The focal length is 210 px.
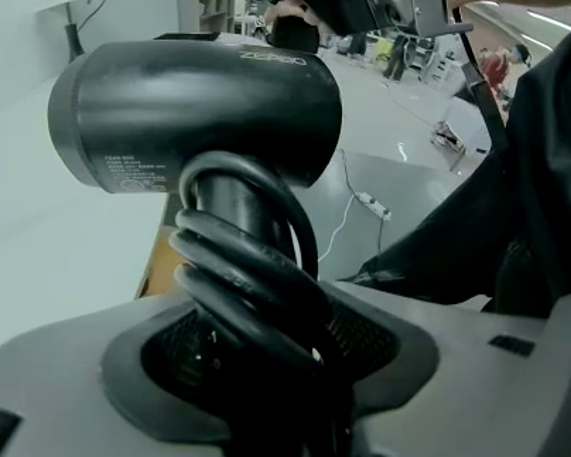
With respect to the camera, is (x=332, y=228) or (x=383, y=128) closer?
(x=332, y=228)

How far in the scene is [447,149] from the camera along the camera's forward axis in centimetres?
188.5

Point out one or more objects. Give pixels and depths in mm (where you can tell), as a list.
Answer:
- hair dryer (195, 126): 80 mm
- black cord (238, 275)

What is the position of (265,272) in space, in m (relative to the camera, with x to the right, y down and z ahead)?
(-0.008, 0.017, 0.083)

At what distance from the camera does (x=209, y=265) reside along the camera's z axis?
0.081 metres

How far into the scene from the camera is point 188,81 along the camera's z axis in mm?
71

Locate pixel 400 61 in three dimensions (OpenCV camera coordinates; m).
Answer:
(1.800, -2.382, 2.374)

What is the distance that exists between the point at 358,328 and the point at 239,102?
0.108 m

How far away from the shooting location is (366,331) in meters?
0.082

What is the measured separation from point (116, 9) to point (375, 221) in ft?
5.003

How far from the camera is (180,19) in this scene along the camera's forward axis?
767mm

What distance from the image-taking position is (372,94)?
7.477ft

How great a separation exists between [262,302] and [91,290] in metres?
0.164

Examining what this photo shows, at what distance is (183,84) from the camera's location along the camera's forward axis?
71 millimetres

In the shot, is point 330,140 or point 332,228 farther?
point 332,228

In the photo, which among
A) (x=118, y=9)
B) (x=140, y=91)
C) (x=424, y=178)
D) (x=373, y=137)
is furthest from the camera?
(x=373, y=137)

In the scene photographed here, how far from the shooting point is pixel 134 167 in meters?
0.085

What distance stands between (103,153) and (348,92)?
280.3 centimetres
